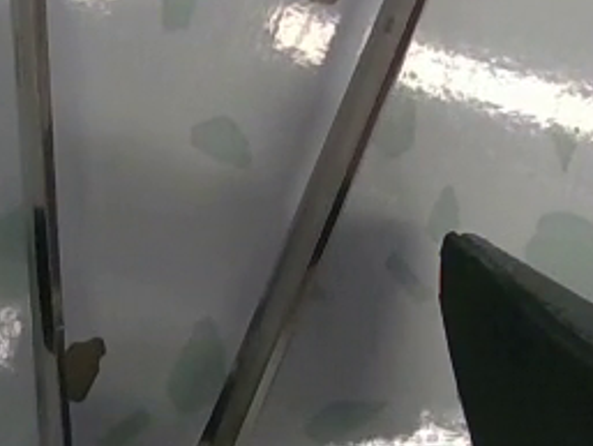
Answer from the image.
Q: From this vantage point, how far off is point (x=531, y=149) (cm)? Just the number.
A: 17
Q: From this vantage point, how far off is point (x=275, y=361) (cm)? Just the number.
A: 17
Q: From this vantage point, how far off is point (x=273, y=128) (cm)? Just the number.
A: 16
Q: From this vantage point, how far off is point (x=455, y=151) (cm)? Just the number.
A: 16
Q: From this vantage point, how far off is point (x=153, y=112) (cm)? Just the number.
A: 16
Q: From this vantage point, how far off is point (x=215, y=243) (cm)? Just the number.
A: 16
